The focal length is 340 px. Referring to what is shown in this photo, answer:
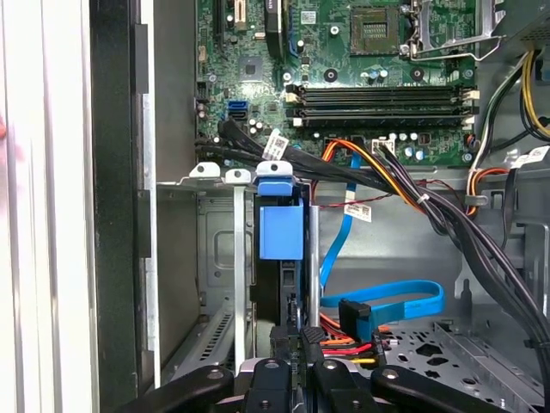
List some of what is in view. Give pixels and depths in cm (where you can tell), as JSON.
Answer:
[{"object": "blue data cable", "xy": [404, 309]}, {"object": "metal drive cage", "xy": [215, 258], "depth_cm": 32.3}]

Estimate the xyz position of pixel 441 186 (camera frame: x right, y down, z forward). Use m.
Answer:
(0.152, -0.023, 0.307)

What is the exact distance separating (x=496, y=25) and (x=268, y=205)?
250 mm

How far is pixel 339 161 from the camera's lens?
29.8 centimetres

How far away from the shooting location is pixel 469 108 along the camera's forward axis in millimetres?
281

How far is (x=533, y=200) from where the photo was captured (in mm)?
226

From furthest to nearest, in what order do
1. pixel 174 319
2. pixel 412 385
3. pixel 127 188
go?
pixel 174 319, pixel 127 188, pixel 412 385

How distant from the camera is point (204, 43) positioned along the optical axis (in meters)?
0.306

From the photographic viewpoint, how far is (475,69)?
0.305m

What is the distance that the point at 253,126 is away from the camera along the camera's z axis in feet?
0.988

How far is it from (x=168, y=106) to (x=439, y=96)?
0.223m

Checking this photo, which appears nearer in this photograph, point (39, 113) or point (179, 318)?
point (179, 318)

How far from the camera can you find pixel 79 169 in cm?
33.7

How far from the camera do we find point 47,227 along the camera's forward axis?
13.43 inches

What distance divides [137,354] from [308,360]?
0.272 ft

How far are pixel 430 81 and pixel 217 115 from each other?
0.191 m

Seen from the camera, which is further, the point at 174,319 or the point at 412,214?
the point at 412,214

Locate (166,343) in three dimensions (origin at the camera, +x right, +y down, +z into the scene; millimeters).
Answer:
(-70, 86, 220)
